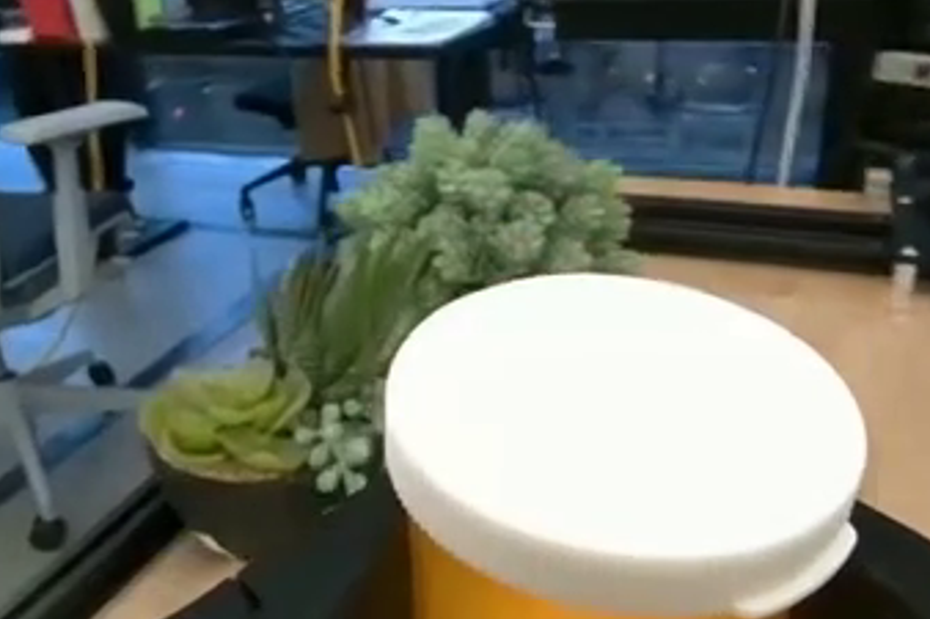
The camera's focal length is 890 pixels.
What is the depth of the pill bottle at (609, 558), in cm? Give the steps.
True span: about 3.9 cm
Edges: (414, 558), (846, 558)
Apparent span = 846 - 414 = 432 px
Depth = focal length * true span / apparent span = 890 * 3.9 / 432 = 8.0 cm
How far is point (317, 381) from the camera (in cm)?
35.6
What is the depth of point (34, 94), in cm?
223.9
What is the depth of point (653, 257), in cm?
65.2
